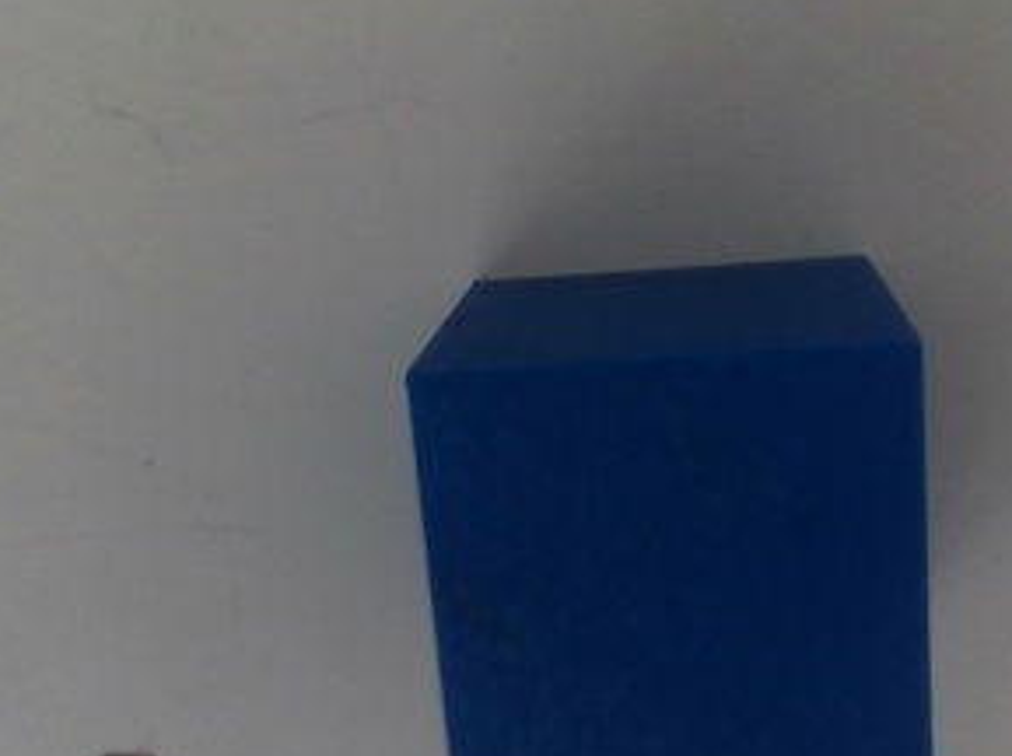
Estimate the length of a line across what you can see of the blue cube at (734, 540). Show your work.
Physical span ≈ 4.7 cm
Opposite edges: (429, 554), (926, 532)
Span in the image = √((926 − 429)² + (554 − 532)²) = 497 px
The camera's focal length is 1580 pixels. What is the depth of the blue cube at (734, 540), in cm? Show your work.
Depth = focal length × physical span / span in the image = 1580 × 4.7 / 497 = 14.9 cm
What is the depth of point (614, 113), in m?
0.19
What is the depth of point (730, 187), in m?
0.19
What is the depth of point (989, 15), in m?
0.18
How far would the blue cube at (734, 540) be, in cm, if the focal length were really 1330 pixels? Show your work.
Depth = focal length × physical span / span in the image = 1330 × 4.7 / 497 = 12.6 cm
